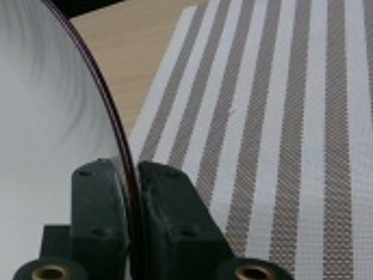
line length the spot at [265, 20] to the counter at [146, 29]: 0.127m
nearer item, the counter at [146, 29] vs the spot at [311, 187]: the spot at [311, 187]
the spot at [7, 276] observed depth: 0.132m
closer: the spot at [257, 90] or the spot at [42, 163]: the spot at [42, 163]
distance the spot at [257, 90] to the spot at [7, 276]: 0.234m
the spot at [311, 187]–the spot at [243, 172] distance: 0.038m
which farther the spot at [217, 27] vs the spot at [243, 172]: the spot at [217, 27]
